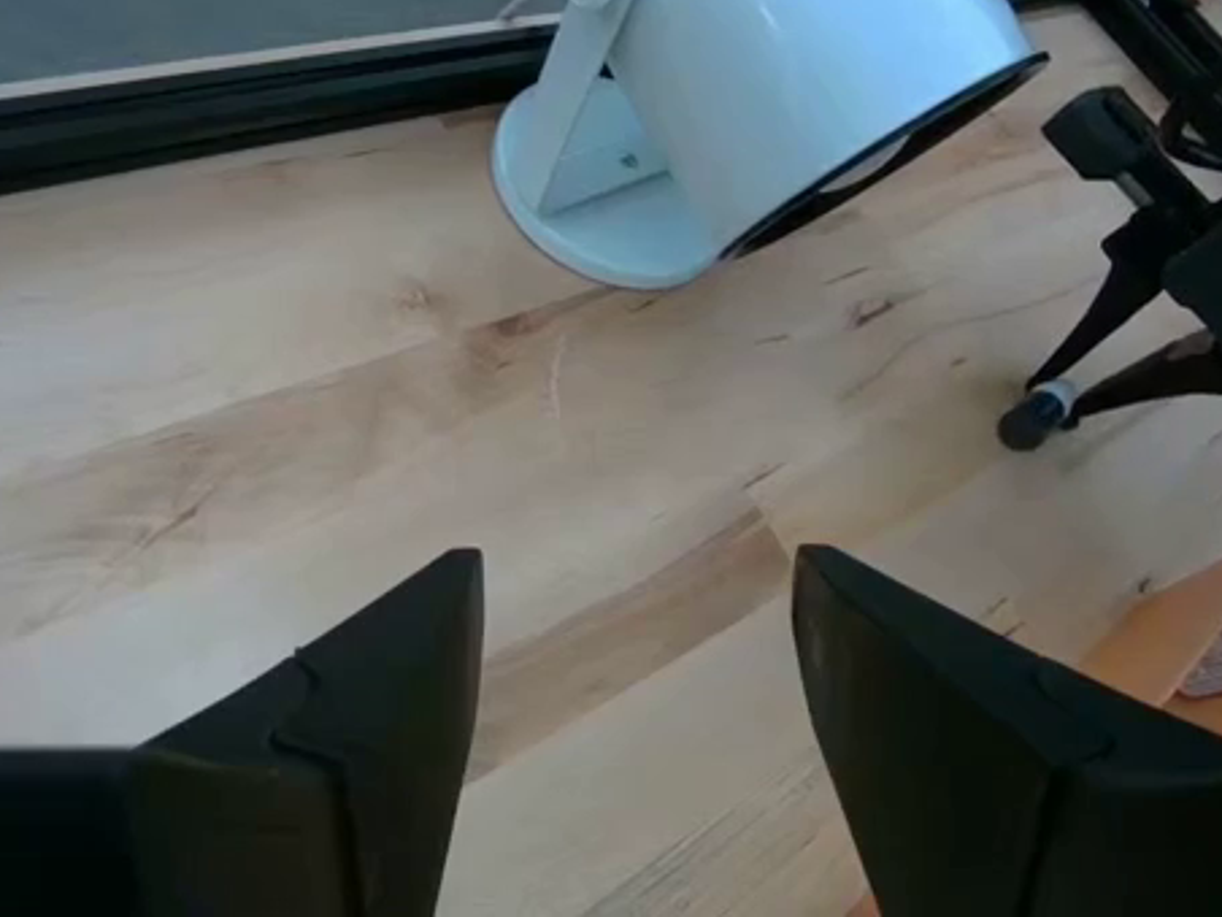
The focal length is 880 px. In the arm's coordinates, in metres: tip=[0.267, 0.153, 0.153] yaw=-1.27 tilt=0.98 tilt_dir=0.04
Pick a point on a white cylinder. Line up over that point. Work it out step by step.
White cylinder: at (779, 79)
Where the gripper would land: (394, 810)
Error right in the image ≈ 0.057 m
Error up in the image ≈ 0.162 m
Image right, in the arm's axes = (cos(yaw), sin(yaw)) = (cos(-1.27), sin(-1.27)) = (0.296, -0.955)
Image up, in the arm's axes = (-sin(yaw), cos(yaw)) = (0.955, 0.296)
Move = error right × image right + error up × image up = 0.057 × (0.296, -0.955) + 0.162 × (0.955, 0.296) = (0.172, -0.006) m
New position = tip + move = (0.267, 0.153) + (0.172, -0.006) = (0.439, 0.147) m
Distance to move = √(0.172² + (-0.006)²) = 0.172 m
Already lined up (within 0.02 m)? 0.172 ≥ 0.02, so no
